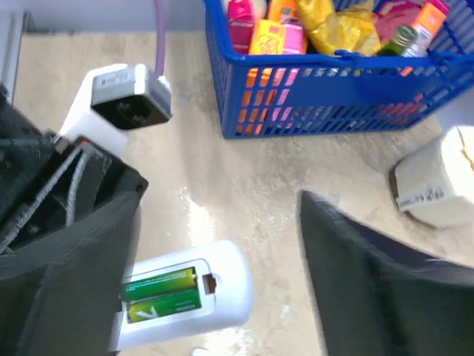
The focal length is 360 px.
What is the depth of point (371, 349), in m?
0.080
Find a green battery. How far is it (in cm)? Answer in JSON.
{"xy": [188, 300], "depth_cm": 18.8}
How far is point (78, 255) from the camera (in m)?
0.091
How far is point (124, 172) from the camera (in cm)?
25.8
